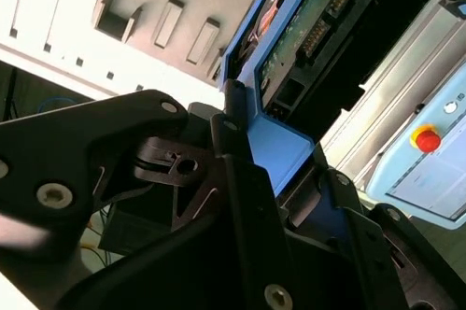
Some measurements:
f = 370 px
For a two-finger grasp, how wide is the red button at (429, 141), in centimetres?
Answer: 2.8 centimetres.
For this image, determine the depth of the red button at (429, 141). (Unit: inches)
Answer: 18.8 inches.
